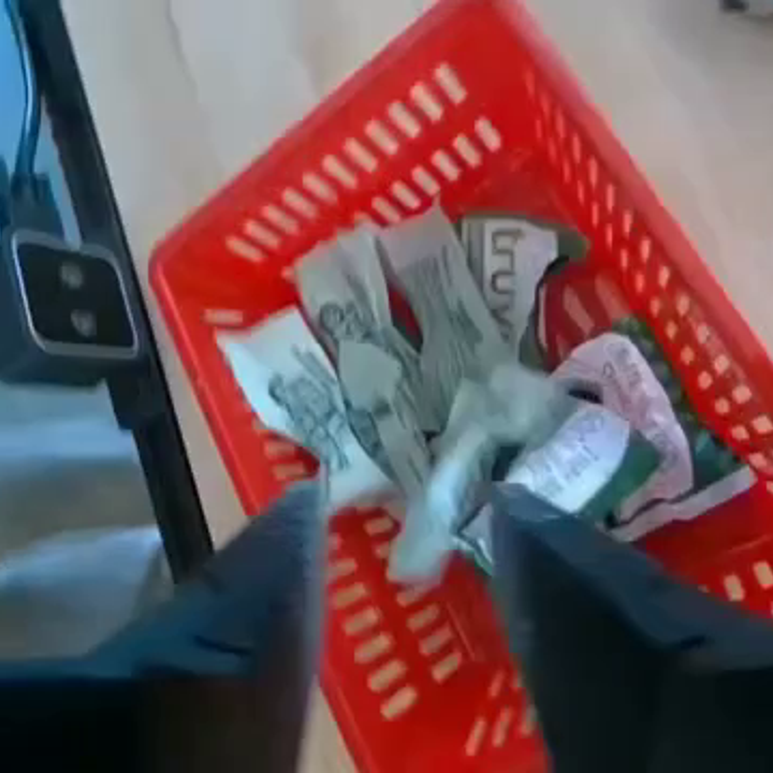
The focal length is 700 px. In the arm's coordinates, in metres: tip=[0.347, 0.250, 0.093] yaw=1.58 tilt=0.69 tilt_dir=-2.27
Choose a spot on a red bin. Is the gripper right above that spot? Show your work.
Red bin: at (756, 542)
Spot straight below the gripper: (538, 484)
Error right in the image ≈ 0.043 m
Error up in the image ≈ -0.013 m
Image right, in the arm's axes = (cos(yaw), sin(yaw)) = (cos(1.58), sin(1.58)) = (-0.009, 1.000)
Image up, in the arm's axes = (-sin(yaw), cos(yaw)) = (-1.000, -0.009)
Move = error right · image right + error up · image up = 0.043 · (-0.009, 1.000) + (-0.013) · (-1.000, -0.009) = (0.013, 0.043) m
Target = tip + move = (0.347, 0.250) + (0.013, 0.043) = (0.360, 0.293) m
Distance to move = √(0.013² + 0.043²) = 0.045 m
Lined up (within 0.02 m)? 0.045 ≥ 0.02, so no
